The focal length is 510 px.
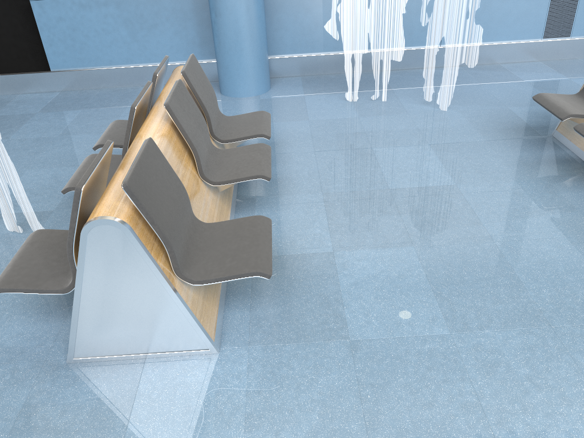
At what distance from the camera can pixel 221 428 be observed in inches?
81.8

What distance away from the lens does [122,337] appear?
2.35 m

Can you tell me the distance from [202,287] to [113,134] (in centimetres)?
183

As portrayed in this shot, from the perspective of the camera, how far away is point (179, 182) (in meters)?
2.54

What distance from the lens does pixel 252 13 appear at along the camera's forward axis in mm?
5250

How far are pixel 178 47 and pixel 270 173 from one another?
357cm

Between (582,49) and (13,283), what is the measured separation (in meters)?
6.64

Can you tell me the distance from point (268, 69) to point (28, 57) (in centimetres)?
313

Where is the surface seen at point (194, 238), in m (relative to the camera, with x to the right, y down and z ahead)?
(-0.49, 0.10, 2.55)

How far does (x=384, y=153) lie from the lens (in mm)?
4239

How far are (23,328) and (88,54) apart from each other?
4354mm

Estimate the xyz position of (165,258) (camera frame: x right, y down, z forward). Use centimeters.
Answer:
(-56, 17, 225)

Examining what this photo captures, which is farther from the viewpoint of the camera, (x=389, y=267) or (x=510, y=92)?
(x=510, y=92)

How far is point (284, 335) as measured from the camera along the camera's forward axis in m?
2.51

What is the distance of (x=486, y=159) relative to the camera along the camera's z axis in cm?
404

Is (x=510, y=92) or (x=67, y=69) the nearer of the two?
(x=510, y=92)

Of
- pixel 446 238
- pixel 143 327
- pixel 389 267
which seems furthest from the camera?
pixel 446 238

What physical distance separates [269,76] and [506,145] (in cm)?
277

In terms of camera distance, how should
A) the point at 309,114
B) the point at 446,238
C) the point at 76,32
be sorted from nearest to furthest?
the point at 446,238
the point at 309,114
the point at 76,32

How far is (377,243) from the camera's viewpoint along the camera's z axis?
10.3ft

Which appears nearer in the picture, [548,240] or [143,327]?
[143,327]

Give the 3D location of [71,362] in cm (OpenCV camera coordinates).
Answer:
(-105, 69, 242)

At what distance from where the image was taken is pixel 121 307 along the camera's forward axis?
7.41 ft
